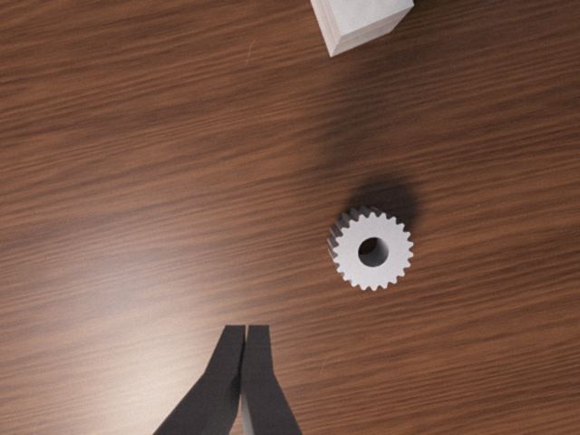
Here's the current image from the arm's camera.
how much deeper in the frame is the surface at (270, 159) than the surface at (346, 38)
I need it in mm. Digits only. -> 31
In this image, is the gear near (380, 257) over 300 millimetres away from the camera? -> No.
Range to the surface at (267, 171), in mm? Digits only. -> 177
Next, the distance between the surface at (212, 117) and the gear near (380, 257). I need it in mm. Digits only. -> 108
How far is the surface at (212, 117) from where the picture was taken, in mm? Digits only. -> 171
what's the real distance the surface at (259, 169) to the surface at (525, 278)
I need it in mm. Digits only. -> 156
